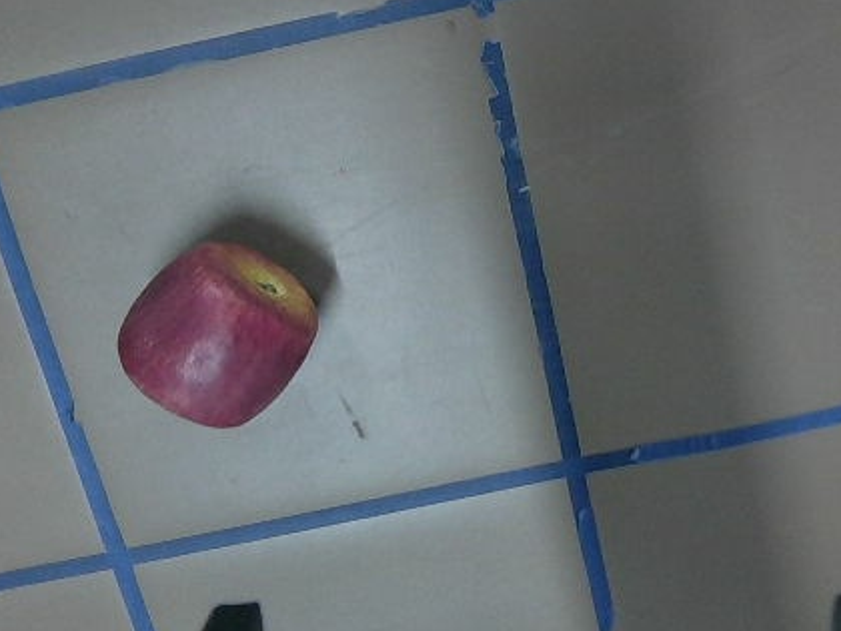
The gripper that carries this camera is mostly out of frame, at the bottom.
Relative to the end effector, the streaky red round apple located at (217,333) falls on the left.
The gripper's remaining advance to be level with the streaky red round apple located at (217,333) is 24 cm.
